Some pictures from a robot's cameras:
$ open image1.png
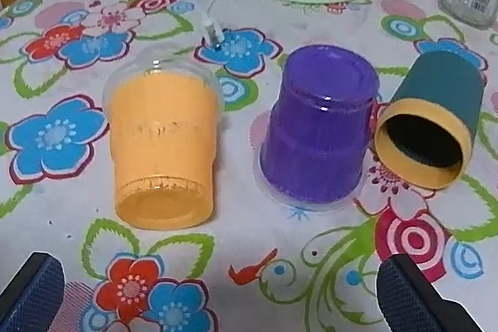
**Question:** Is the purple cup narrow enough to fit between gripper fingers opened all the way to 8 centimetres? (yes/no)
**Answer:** yes

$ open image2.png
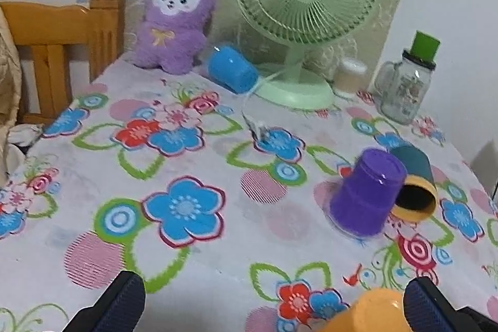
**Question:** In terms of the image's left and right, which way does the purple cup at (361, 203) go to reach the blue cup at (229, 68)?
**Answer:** left

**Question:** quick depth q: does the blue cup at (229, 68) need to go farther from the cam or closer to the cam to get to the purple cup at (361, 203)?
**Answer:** closer

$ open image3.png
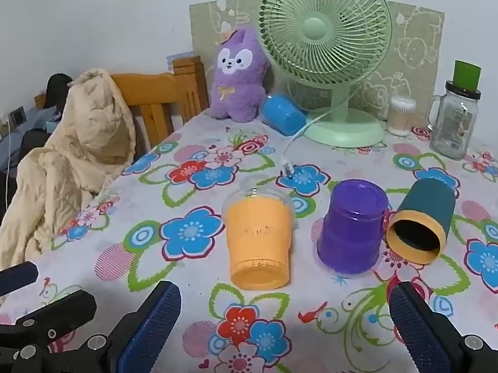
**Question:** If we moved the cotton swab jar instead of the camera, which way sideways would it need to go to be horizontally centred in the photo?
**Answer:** left

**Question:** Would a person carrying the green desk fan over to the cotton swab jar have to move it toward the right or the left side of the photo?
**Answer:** right

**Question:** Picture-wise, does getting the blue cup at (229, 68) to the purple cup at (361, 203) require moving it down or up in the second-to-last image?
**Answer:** down

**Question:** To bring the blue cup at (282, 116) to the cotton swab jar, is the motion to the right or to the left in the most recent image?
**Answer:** right

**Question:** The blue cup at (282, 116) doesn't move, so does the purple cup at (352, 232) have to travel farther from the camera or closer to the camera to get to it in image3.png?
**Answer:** farther

